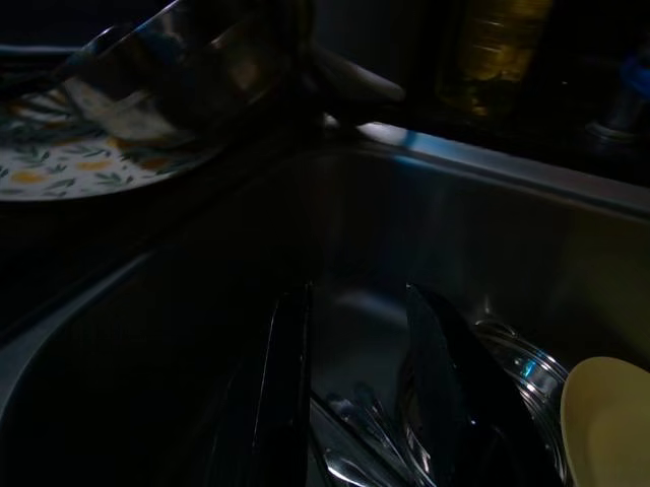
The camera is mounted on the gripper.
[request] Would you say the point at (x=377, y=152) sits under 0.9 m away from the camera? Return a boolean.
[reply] True
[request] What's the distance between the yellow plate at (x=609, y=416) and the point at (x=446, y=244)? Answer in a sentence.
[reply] I'd say 0.192 m.
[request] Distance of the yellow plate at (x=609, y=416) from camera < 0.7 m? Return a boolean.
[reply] True
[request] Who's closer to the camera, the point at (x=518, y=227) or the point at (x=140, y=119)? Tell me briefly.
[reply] Should be the point at (x=140, y=119).
